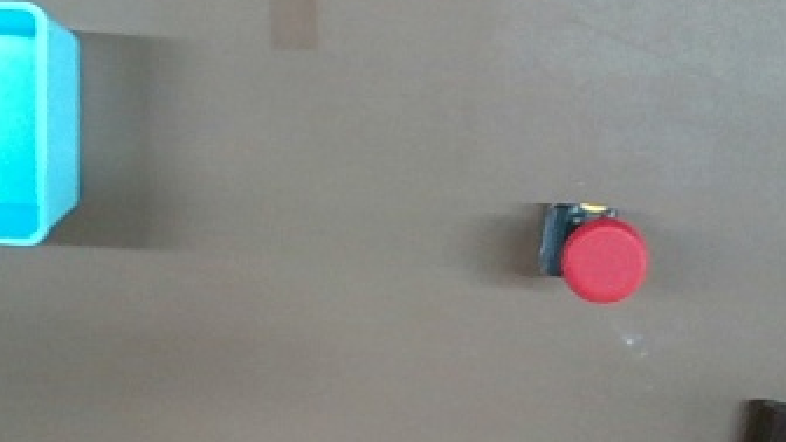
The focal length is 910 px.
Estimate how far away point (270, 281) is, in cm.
48.4
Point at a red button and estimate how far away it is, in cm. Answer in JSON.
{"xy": [604, 260], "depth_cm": 39.9}
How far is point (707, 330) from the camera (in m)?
0.486
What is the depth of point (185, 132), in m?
0.472
